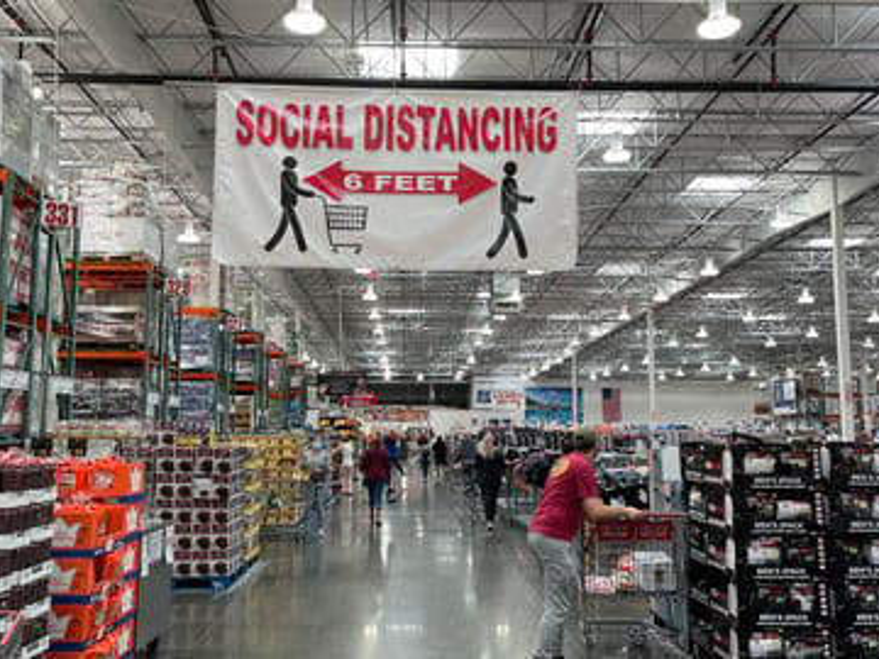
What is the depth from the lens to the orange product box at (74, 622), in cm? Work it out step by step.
Edge pixels: (49, 623), (105, 622)
Physical size across the view ≈ 33.9 cm
Size in the image = √((105 − 49)² + (623 − 622)²) = 56 px
Focal length ≈ 830 px
Distance from the camera = focal length × physical size / size in the image = 830 × 33.9 / 56 = 502.4 cm
